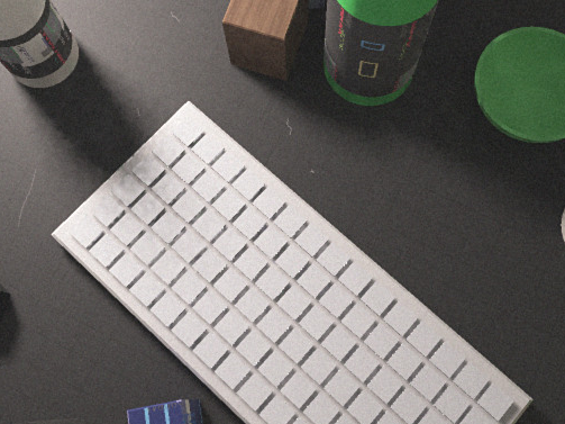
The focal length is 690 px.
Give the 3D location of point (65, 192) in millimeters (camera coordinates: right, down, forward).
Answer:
(-150, -13, 485)

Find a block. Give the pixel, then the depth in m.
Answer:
[266, 18], 0.449 m

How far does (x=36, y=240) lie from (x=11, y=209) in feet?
0.10

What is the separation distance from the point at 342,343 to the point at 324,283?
3.9 centimetres

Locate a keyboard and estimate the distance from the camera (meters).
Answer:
(284, 310), 0.442 meters

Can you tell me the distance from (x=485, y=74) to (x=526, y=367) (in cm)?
20.2

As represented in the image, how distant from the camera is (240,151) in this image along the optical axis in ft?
1.56

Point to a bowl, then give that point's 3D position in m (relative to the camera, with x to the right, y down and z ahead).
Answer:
(537, 84), at (0.184, -0.091, 0.492)

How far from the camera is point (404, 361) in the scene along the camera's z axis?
1.418 ft

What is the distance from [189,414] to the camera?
0.40 m

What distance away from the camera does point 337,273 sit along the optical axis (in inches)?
17.74

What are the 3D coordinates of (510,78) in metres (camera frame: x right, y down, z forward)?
(0.165, -0.097, 0.494)

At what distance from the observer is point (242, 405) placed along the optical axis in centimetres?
43.1

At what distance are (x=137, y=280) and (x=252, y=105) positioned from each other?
14.8 centimetres

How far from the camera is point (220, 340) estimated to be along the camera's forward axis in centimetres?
44.2

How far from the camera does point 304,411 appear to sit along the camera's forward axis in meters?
0.43

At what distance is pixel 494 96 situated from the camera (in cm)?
49.0

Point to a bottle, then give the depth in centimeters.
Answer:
(10, 14), 42.4 centimeters
